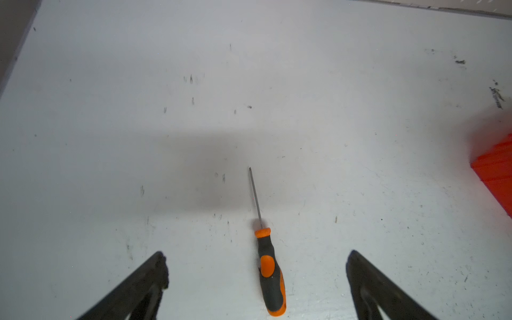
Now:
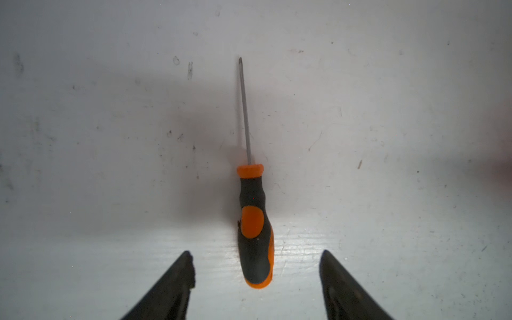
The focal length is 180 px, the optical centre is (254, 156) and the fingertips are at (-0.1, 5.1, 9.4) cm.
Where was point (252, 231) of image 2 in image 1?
[268, 272]
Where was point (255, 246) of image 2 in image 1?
[271, 282]
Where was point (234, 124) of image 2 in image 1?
[250, 205]
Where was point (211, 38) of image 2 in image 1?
[233, 159]
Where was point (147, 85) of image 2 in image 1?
[201, 190]
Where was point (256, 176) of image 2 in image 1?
[267, 235]
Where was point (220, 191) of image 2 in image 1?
[245, 249]
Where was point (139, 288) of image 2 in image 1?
out of view
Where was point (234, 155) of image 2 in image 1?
[252, 224]
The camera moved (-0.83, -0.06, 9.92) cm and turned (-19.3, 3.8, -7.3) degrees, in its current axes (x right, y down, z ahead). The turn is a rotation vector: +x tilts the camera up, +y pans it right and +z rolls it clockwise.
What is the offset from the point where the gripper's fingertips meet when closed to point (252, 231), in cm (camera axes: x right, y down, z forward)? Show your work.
Same point in image 1: (268, 272)
Lens distortion: small, but non-square pixels can throw off triangulation
Estimated depth ≈ 11.9 cm
Right of the camera ≈ -0.2 cm
Down from the camera ≈ 4.7 cm
From the fingertips = (right, down, depth) - fingertips = (-0.2, 4.7, 11.9) - (-0.1, 5.1, 9.4) = (-0.1, -0.4, 2.5) cm
Between the fingers? no
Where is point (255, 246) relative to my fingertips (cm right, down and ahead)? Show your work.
Same point in image 1: (271, 282)
Lens distortion: small, but non-square pixels can throw off triangulation
Estimated depth ≈ 11.8 cm
Right of the camera ≈ 0.1 cm
Down from the camera ≈ 5.5 cm
From the fingertips = (right, down, depth) - fingertips = (0.1, 5.5, 11.8) - (-0.1, 5.1, 9.4) = (0.2, 0.4, 2.4) cm
Between the fingers? no
